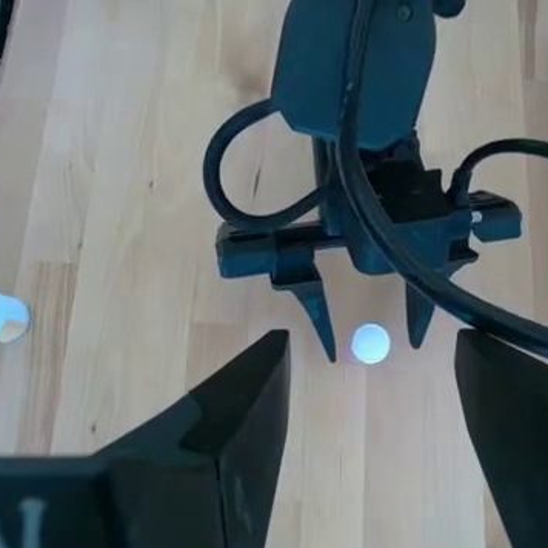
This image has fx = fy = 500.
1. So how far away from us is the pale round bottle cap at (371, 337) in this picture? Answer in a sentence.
Looking through the camera, the pale round bottle cap at (371, 337) is about 0.34 m away.
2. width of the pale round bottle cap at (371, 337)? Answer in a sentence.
A gripper closing on the pale round bottle cap at (371, 337) needs an opening of about 0.03 m.
